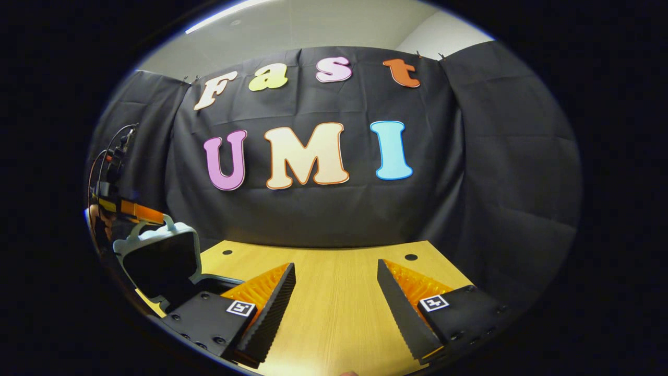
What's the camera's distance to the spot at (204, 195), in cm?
70.0

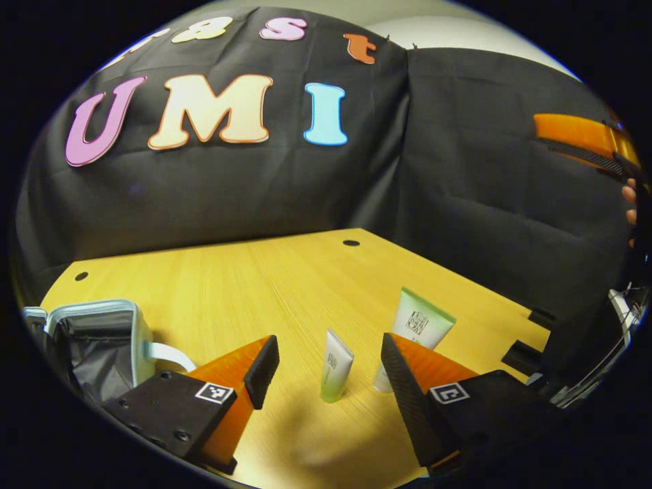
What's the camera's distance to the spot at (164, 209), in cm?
46.3

